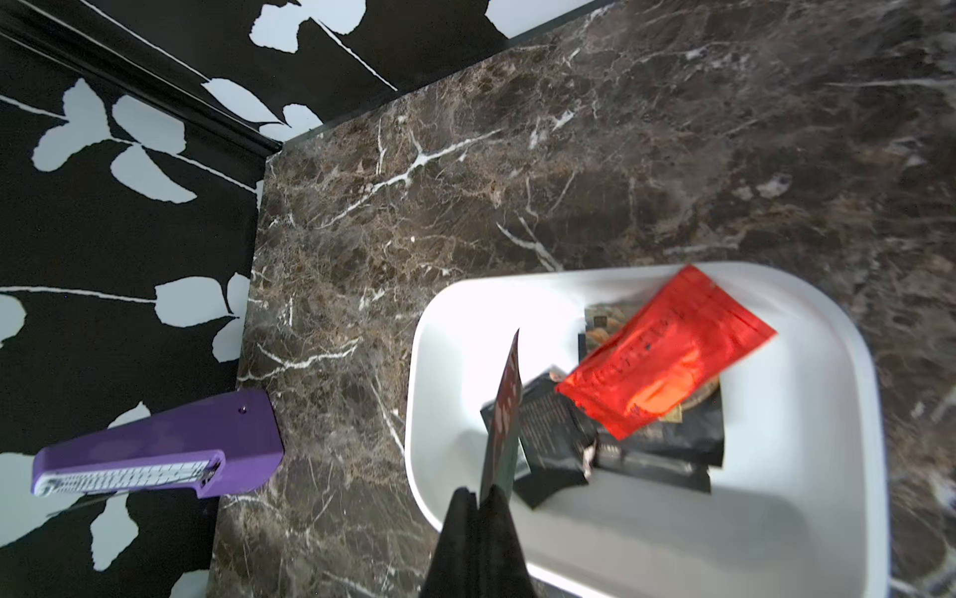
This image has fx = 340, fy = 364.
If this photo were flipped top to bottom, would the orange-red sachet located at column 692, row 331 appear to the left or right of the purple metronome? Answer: right
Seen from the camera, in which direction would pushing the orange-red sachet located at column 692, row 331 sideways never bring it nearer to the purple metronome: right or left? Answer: right
